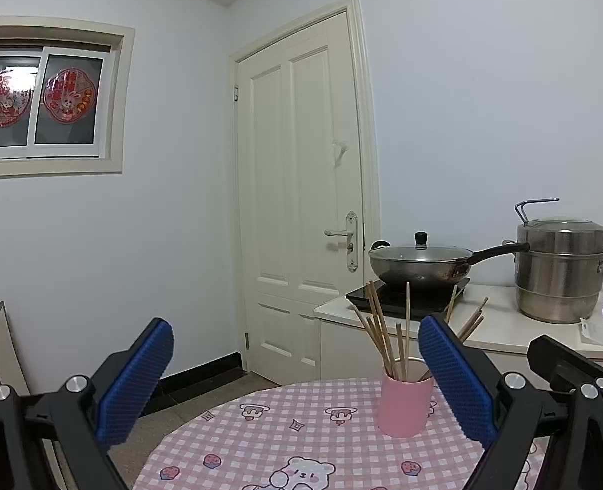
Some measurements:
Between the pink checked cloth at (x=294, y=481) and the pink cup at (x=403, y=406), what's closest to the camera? the pink checked cloth
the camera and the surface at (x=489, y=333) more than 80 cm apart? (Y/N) N
